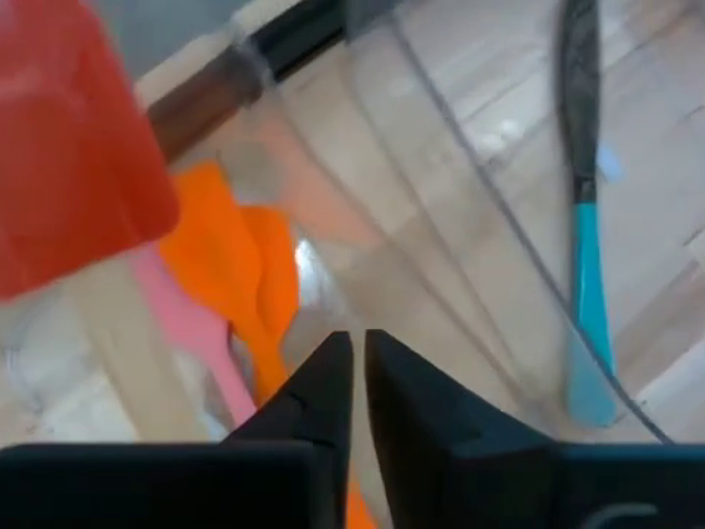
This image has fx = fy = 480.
* **gap fingertips the orange plastic spatula at (235, 279):** 11.7 centimeters.
